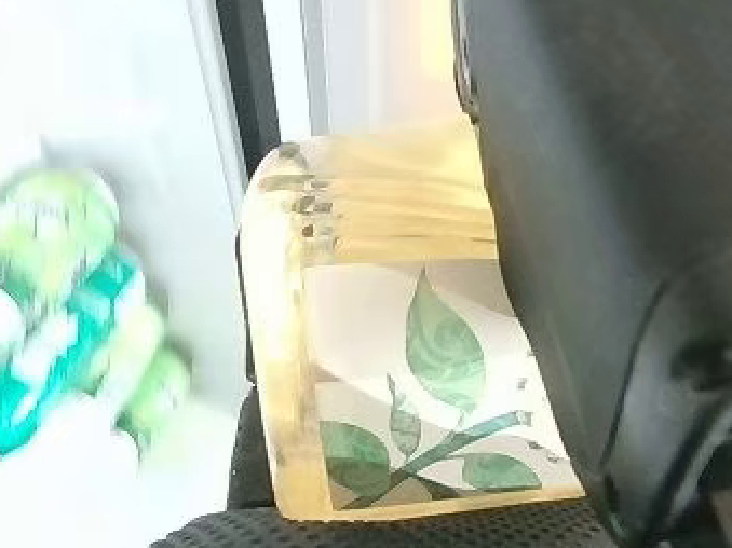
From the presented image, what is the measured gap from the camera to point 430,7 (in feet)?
1.139

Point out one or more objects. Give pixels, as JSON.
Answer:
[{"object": "bottle", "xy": [394, 382]}, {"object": "cans", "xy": [35, 316]}]

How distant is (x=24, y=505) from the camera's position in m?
0.619

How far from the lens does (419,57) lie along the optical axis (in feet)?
1.234

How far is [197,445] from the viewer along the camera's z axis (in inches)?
27.91
